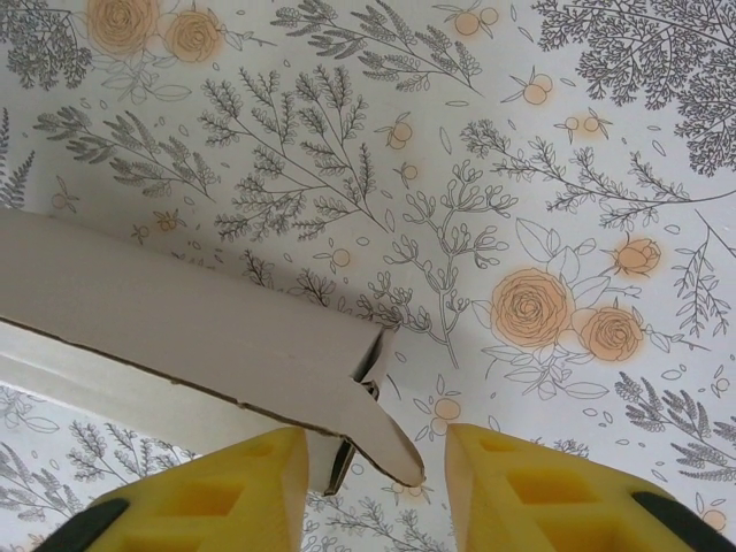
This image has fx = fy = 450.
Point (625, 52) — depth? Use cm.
21 cm
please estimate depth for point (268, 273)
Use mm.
234 mm
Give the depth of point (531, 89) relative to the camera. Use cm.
22 cm
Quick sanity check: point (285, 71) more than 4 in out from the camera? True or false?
True
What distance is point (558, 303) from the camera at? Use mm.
220 mm
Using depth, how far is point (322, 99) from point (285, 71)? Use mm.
24 mm
